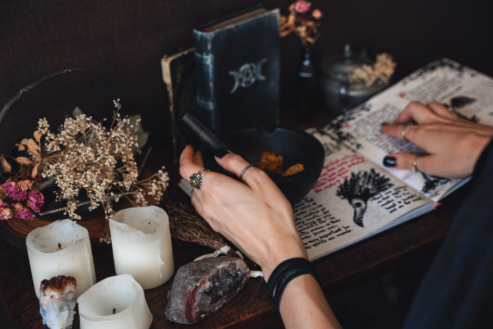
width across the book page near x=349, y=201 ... 0.168 m
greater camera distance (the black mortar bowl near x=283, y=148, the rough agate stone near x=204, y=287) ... the black mortar bowl
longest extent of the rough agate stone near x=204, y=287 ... 0.109 m
